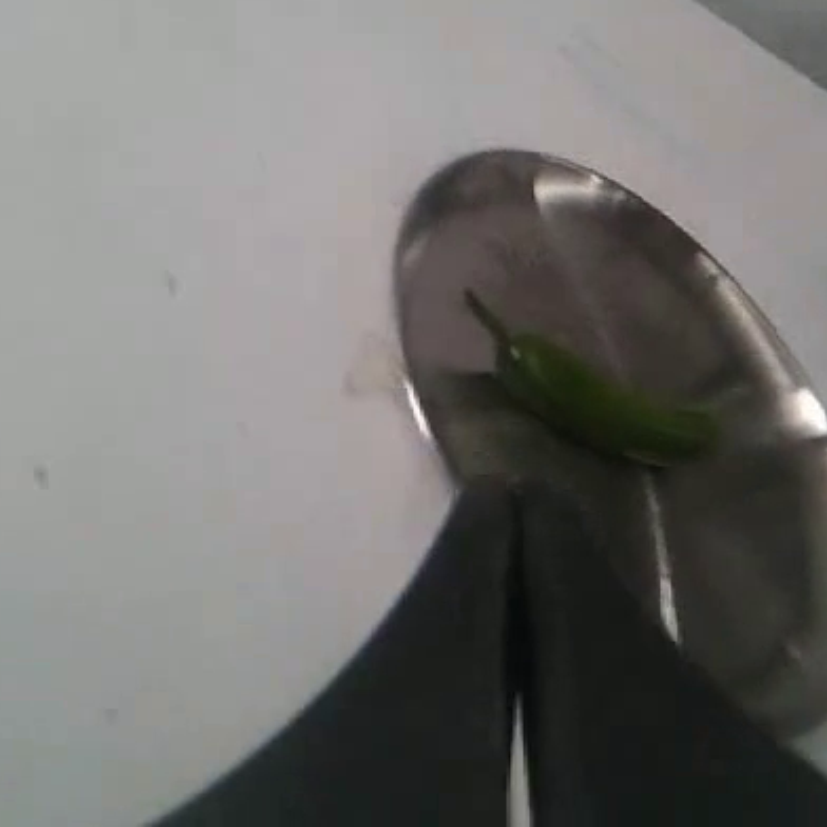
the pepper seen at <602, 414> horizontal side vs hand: Right
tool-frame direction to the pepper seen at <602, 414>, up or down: Down
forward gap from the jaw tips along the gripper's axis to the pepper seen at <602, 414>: 0.221m
